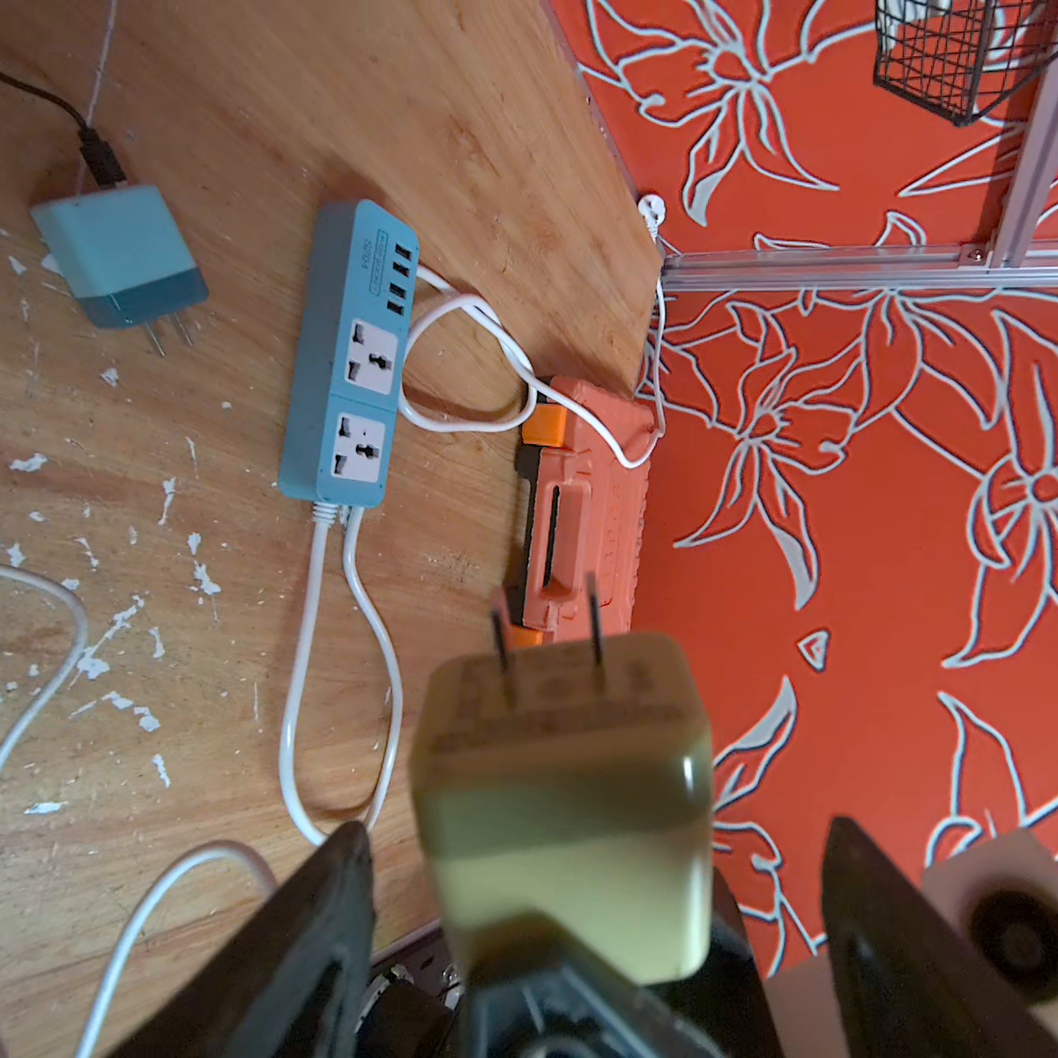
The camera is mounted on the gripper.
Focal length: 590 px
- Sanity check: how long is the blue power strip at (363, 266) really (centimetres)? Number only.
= 15.7
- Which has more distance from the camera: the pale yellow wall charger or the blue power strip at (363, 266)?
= blue power strip
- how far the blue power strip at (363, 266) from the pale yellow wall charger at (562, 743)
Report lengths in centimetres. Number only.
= 32.2
